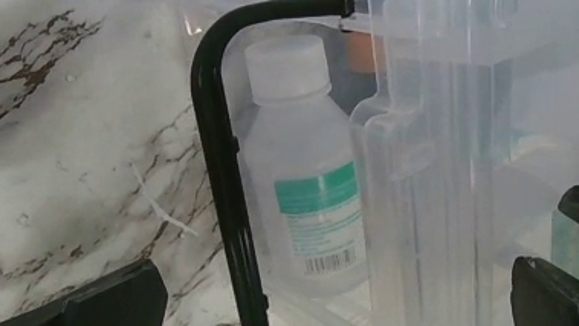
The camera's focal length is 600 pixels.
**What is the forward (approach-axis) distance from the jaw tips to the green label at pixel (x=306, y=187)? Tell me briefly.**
2.5 in forward.

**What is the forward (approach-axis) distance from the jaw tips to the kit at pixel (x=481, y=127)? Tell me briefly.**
0.6 in forward.

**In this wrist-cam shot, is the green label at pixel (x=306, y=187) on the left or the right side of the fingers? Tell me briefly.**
I'm going with left.

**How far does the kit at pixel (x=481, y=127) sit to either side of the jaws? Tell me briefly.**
1.3 in right, approximately.

